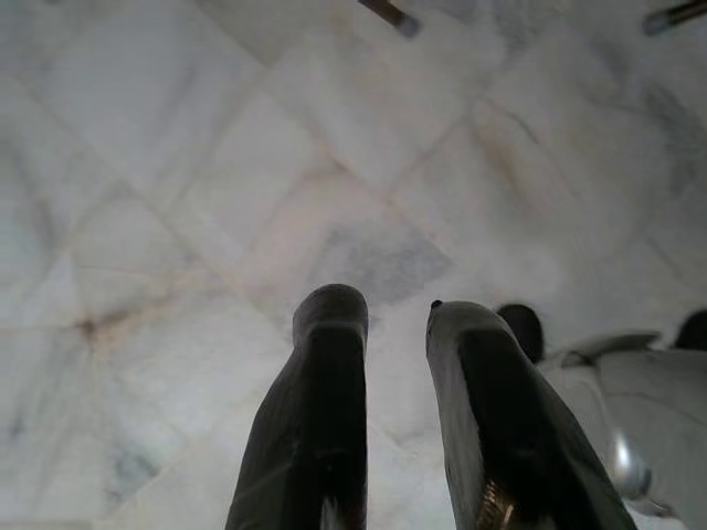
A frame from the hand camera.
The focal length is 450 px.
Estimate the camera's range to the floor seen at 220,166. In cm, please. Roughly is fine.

70 cm.

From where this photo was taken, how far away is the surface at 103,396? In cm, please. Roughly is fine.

72 cm.

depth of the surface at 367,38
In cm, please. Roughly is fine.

66 cm.

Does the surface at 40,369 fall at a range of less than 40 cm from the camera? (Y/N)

N.

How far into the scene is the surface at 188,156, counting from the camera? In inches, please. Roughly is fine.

28 in.

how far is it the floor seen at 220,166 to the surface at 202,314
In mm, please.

232 mm.

